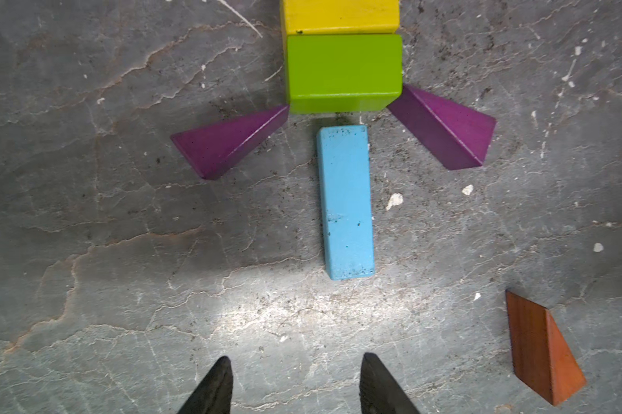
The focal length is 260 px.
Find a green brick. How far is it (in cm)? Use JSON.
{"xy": [343, 69], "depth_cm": 13.6}
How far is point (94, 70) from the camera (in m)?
0.152
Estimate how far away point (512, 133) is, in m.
0.178
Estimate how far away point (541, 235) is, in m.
0.187
